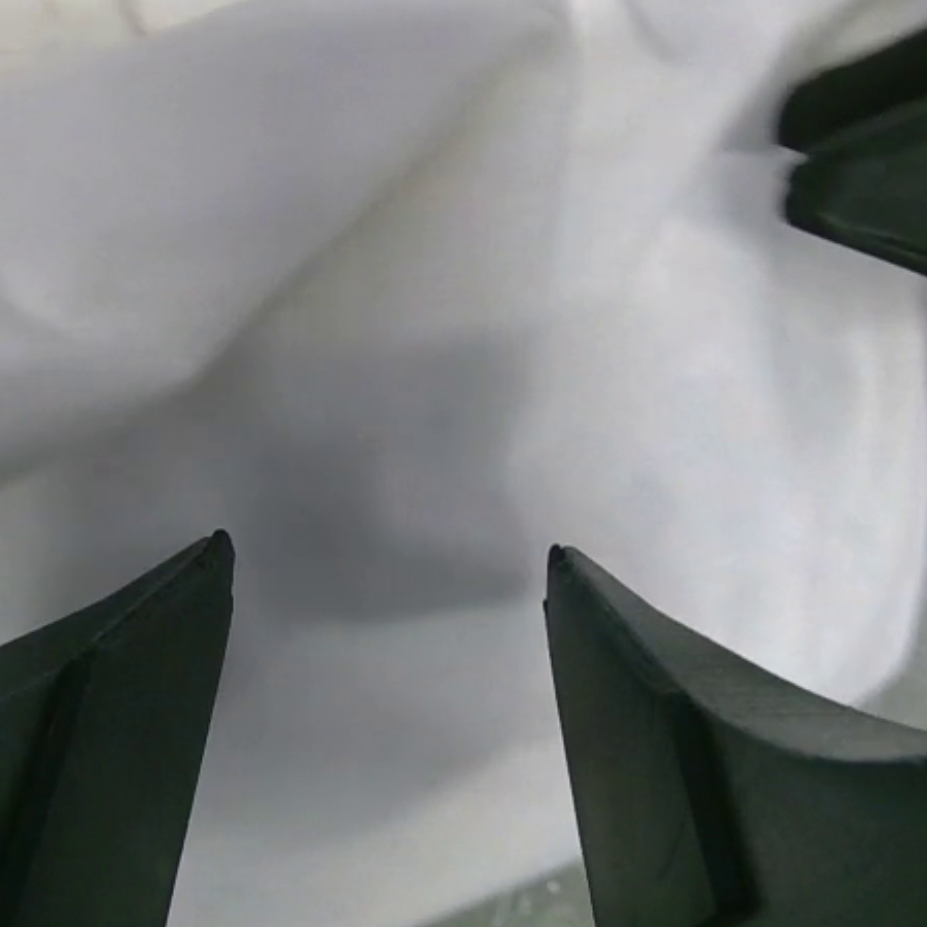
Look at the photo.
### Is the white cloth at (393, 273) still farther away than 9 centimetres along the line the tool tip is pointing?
No

